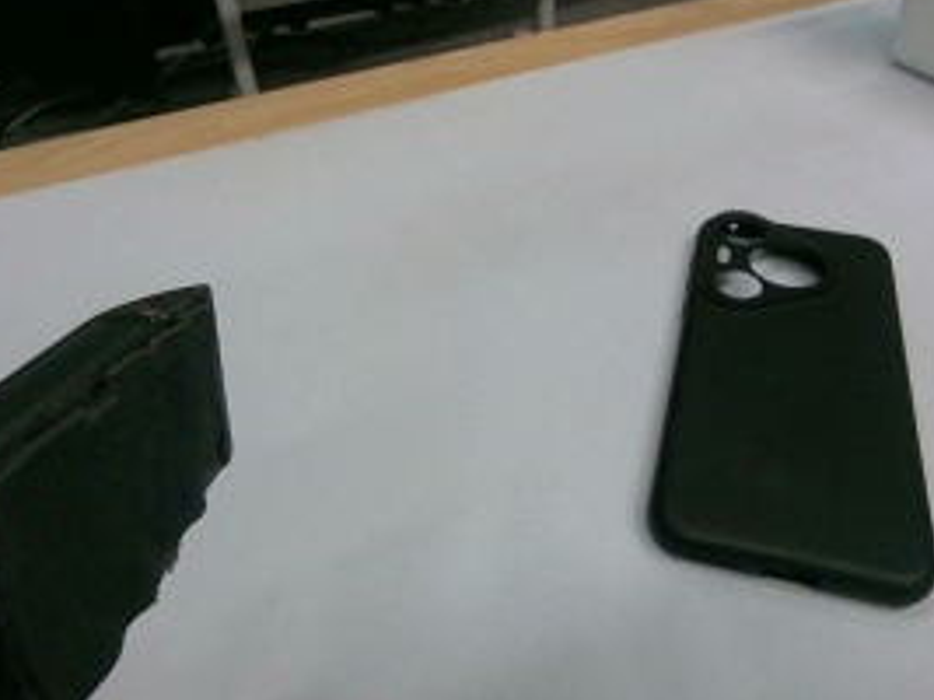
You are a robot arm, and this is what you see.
**Question:** I'm wondering whether the phone at column 788, row 484 is less wide than 3 cm. (yes/no)
**Answer:** No.

**Question:** What's the depth to the phone at column 788, row 484? Use cm.
**Answer:** Around 21.8 cm.

